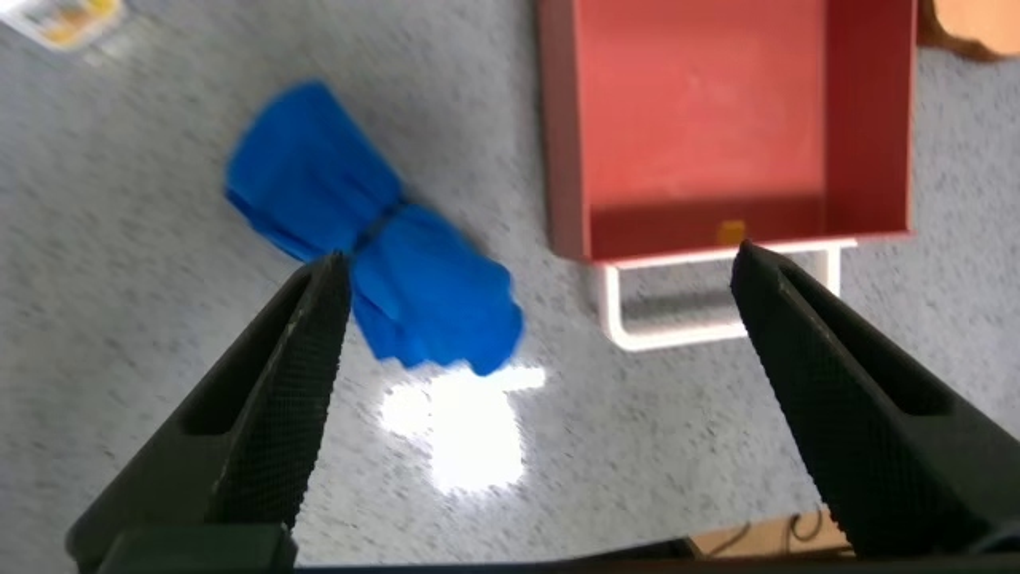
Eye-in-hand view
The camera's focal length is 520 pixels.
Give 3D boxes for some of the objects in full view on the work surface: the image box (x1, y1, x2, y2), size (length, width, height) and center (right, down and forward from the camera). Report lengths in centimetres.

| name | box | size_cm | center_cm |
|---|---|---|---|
| blue cloth | [226, 81, 523, 375] | [16.2, 7.3, 5.7] | [-6.6, -1.8, 26.2] |

